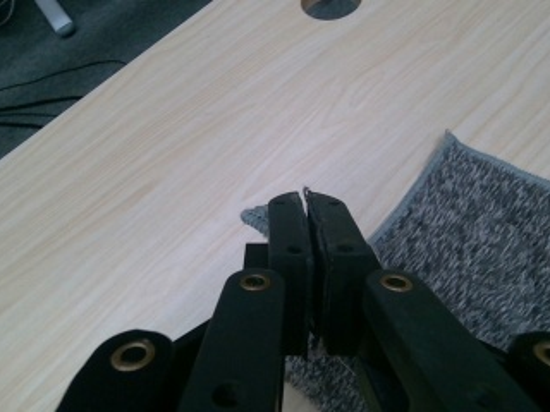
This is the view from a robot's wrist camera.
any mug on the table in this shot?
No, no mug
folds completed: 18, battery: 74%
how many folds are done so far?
18 folds have been completed.
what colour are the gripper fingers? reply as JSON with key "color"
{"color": "black"}
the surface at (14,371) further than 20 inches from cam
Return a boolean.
false
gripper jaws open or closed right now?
Closed, or very nearly
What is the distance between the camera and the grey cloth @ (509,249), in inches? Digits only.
8.1
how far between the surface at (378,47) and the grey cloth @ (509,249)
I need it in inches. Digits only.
6.7
